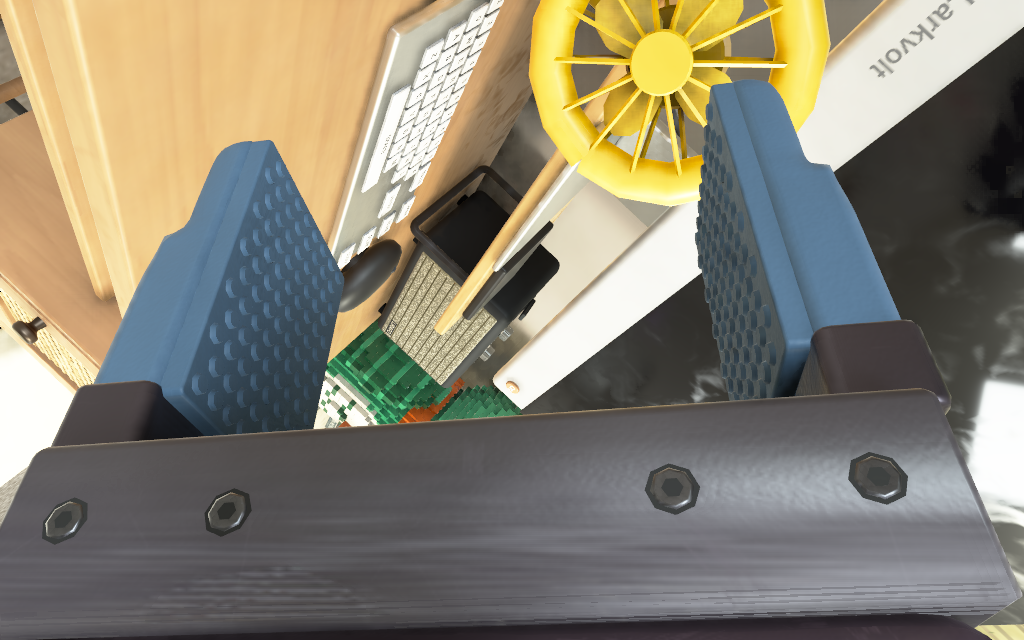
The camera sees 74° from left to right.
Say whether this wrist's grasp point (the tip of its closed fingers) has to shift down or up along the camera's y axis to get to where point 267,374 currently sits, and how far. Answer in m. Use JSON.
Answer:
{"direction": "down", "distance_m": 0.032}

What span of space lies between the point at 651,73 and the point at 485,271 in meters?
0.36

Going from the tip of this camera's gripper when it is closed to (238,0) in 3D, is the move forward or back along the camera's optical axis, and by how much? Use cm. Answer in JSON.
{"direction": "forward", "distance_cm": 14.0}

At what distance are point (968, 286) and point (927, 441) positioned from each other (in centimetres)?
41.3

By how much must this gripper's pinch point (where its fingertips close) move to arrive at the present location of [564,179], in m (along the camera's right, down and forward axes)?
(0.041, -0.079, 0.372)

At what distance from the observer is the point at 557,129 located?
0.34 m

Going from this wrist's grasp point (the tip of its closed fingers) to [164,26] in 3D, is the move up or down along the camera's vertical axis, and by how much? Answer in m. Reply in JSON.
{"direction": "up", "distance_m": 0.083}

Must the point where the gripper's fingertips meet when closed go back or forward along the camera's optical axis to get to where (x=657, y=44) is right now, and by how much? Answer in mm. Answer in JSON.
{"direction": "forward", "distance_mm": 172}

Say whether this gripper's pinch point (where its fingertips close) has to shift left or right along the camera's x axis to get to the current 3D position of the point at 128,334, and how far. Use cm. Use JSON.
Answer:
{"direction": "left", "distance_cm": 5.0}

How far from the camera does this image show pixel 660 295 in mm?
561

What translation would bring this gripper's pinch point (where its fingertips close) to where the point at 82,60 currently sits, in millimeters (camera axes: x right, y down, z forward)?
(-143, -64, 102)

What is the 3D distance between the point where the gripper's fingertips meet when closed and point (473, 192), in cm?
84.4

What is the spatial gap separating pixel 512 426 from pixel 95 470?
45mm

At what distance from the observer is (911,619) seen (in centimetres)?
5.5

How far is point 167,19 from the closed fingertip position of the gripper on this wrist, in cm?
19.0

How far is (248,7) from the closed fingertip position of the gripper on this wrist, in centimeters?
20.9

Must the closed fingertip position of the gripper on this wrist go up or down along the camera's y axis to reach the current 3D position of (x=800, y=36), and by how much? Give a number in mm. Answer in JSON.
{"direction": "up", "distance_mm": 95}

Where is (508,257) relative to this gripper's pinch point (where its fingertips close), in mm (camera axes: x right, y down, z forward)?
(-1, -32, 475)

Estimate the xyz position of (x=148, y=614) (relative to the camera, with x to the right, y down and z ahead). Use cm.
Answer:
(-3.3, 2.7, 6.3)

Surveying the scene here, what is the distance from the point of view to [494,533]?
0.205 ft
